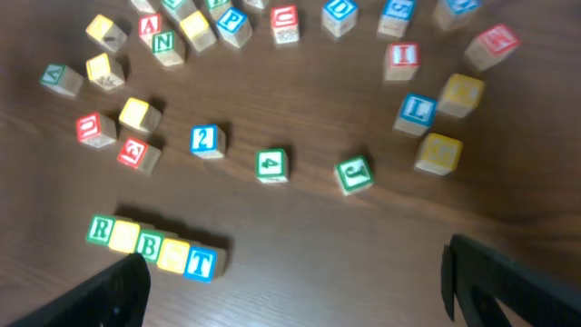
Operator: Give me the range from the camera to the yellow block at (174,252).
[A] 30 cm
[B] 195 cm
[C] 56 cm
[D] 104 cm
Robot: A
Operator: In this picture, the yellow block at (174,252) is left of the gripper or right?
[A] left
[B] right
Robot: A
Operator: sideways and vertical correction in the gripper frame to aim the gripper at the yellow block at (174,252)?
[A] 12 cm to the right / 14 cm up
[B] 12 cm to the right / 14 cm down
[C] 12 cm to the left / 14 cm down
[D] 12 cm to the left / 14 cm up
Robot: C
